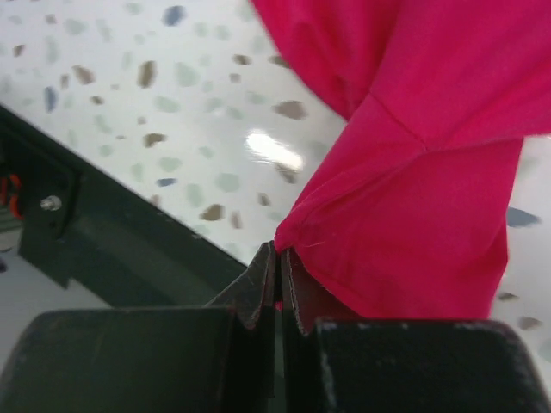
Q: Please estimate how far the spot at pixel (500, 217) lies from the spot at pixel (68, 130). (in centimetres)
A: 32.9 cm
Q: Please estimate how far the spot at pixel (87, 154) lies from the spot at pixel (534, 97). (in centimetres)
A: 31.6 cm
Q: Please estimate how far the spot at pixel (208, 49) lies from the spot at pixel (347, 231). (in centimetres)
A: 15.4 cm
Q: Which lies at the greater depth: the spot at pixel (500, 217) or the spot at pixel (68, 130)?
A: The spot at pixel (68, 130)
Q: I'd like the distance from the camera to the spot at pixel (347, 231). (in centimetres)
A: 20.8 cm
Q: For this image, determine the depth of the spot at pixel (287, 171). (in centimetres)
A: 23.1 cm
Q: distance from camera to the spot at pixel (534, 97)? (in centimetres)
A: 17.1 cm
Q: The spot at pixel (87, 154) or the spot at pixel (208, 49): which one is farther away from the camera?
A: The spot at pixel (87, 154)
